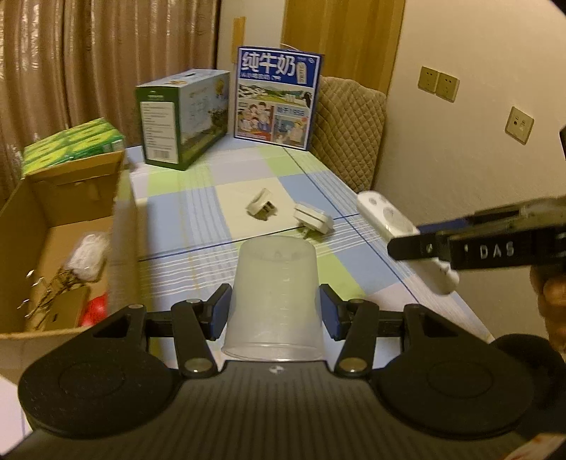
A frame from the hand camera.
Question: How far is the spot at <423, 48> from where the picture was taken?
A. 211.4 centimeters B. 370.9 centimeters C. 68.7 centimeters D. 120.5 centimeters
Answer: C. 68.7 centimeters

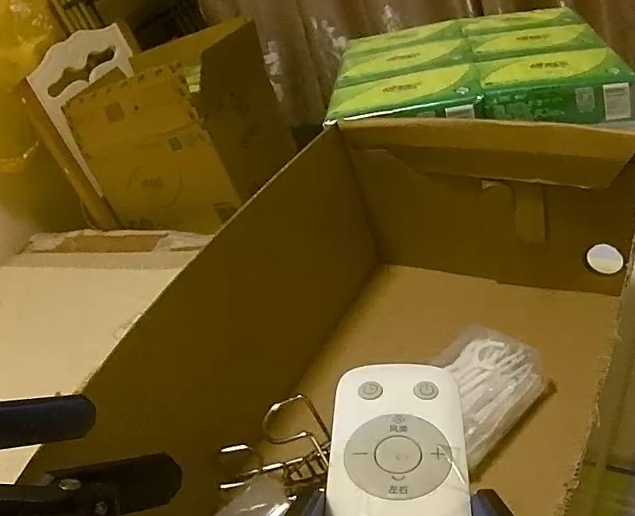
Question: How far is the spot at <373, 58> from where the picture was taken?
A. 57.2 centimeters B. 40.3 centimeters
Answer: A. 57.2 centimeters

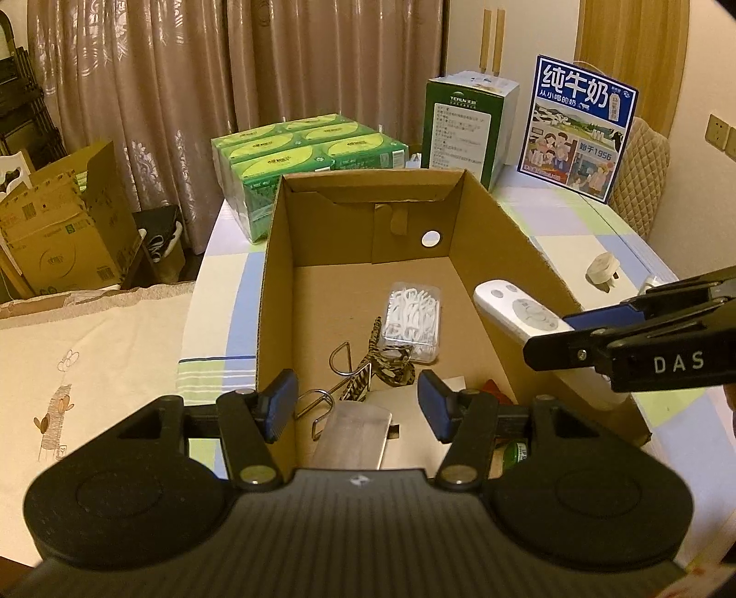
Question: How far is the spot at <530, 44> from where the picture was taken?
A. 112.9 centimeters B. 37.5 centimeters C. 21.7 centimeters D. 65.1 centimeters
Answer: D. 65.1 centimeters

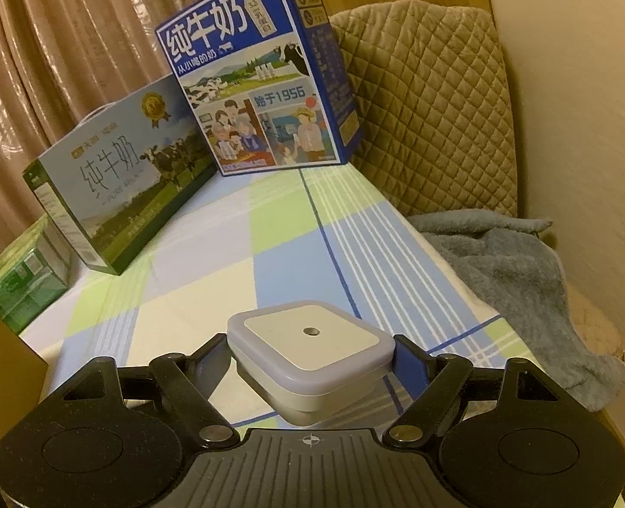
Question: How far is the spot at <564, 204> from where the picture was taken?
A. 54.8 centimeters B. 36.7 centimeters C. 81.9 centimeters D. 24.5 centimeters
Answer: A. 54.8 centimeters

